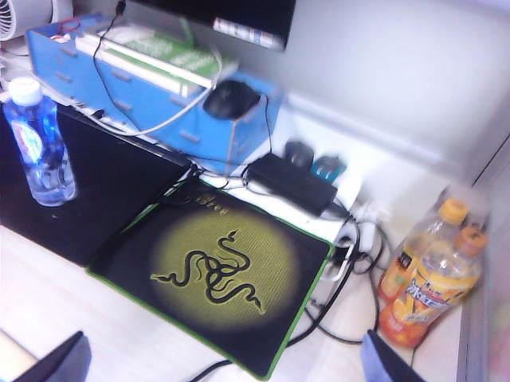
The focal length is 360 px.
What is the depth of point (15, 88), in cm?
41.0
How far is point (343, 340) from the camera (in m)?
0.541
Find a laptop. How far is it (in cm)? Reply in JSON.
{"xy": [104, 192], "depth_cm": 55.9}
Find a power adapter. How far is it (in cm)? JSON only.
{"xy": [291, 183], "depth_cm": 65.0}
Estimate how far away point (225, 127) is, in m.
0.616
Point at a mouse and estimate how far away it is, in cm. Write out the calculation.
Pixel: (232, 99)
Edge pixels: (215, 88), (245, 113)
Span in pixels = √((245 − 215)² + (113 − 88)²) = 39 px
True span ≈ 6.6 cm
Depth = focal length × true span / span in pixels = 360 × 6.6 / 39 = 60.9 cm
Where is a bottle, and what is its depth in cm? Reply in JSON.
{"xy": [40, 143], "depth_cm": 44.6}
